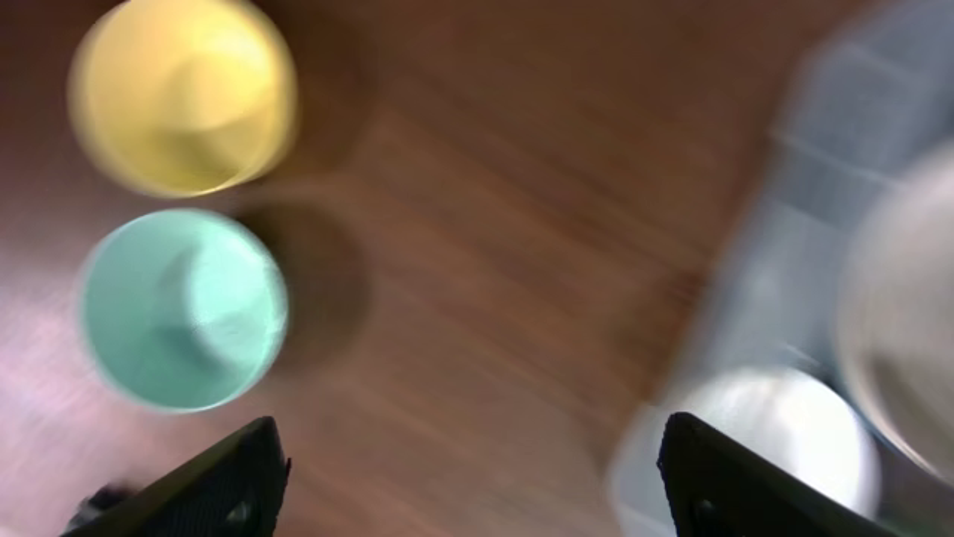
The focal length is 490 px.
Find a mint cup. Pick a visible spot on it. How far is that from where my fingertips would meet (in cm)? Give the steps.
Where the fingertips would meet: at (473, 441), depth ~ 9.5 cm
Mint cup: at (184, 306), depth ~ 32.5 cm
Forward = object depth - fingertip depth = 32.5 - 9.5 = 23.0 cm
Right of the fingertips ~ -19.8 cm
Down from the fingertips ~ -0.9 cm
Distance = sqrt(forward**2 + right**2 + down**2) = sqrt(23.0**2 + (-19.8)**2 + (-0.9)**2) = 30.4 cm
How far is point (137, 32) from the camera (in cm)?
28.6
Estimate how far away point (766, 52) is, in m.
0.330
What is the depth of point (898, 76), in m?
0.331
